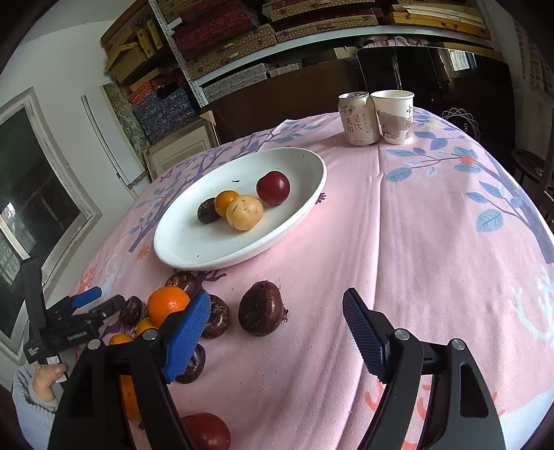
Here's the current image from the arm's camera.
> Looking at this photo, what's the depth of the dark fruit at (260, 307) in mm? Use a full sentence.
The z-distance from the camera to the dark fruit at (260, 307) is 147 millimeters.
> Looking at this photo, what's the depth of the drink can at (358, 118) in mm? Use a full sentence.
The z-distance from the camera to the drink can at (358, 118) is 301 millimeters.
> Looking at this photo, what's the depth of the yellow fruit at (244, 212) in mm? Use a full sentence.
The z-distance from the camera to the yellow fruit at (244, 212) is 238 millimeters.
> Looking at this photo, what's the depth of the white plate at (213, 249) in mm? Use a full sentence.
The z-distance from the camera to the white plate at (213, 249) is 249 millimeters.
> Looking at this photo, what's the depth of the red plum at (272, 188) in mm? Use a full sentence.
The z-distance from the camera to the red plum at (272, 188) is 252 millimeters.
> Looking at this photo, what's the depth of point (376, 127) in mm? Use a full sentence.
The z-distance from the camera to point (376, 127) is 310 millimeters.
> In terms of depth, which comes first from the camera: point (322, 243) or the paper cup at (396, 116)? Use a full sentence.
Of point (322, 243) and the paper cup at (396, 116), nearest the camera position is point (322, 243).
